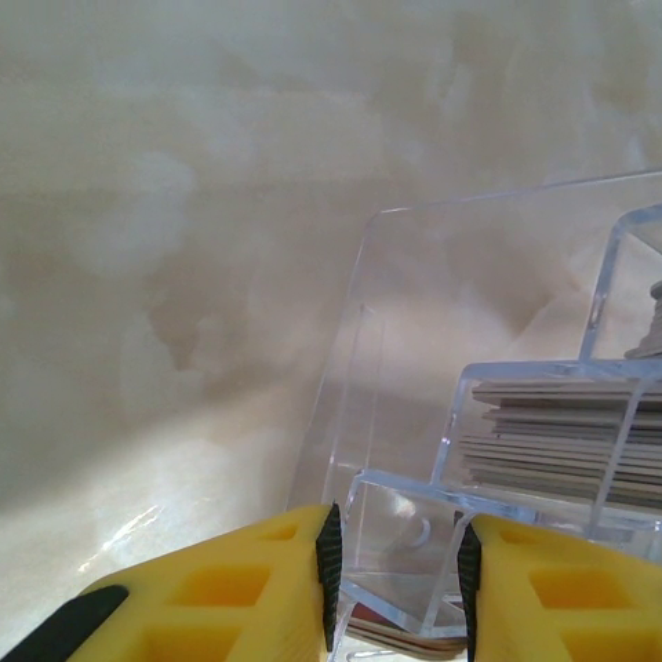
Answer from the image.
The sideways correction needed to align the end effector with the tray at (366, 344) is 0.8 centimeters to the left.
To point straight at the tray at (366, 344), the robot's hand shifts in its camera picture up.
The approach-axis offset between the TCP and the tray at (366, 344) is 4.9 centimeters.
